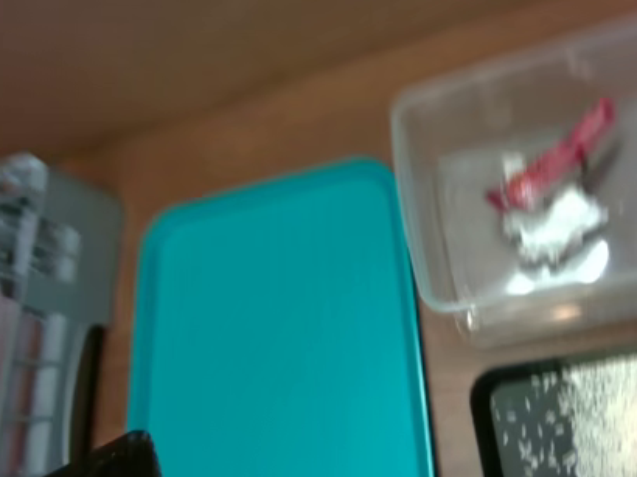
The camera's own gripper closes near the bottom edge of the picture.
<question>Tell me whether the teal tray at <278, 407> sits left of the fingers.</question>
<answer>yes</answer>
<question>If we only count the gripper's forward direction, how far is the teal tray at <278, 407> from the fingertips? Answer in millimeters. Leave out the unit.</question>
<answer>304</answer>
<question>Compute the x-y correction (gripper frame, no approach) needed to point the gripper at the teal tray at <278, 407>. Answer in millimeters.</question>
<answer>left: 112, then down: 236</answer>
